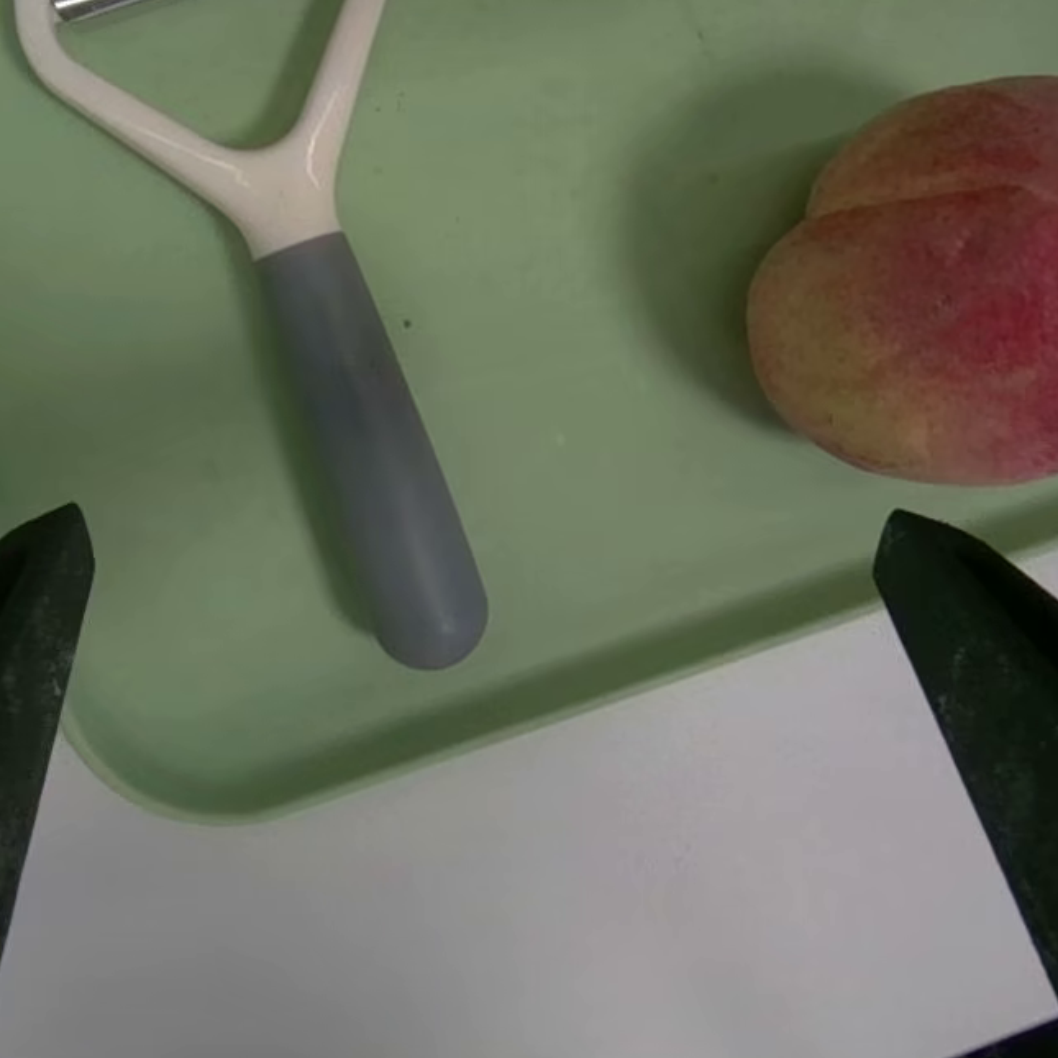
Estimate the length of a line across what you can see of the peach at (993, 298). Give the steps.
Physical span: about 6.6 cm
Edges: (993, 79), (993, 484)
Span in pixels = 484 - 79 = 405 px
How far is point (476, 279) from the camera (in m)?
0.211
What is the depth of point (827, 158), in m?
0.217
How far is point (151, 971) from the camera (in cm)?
23.9
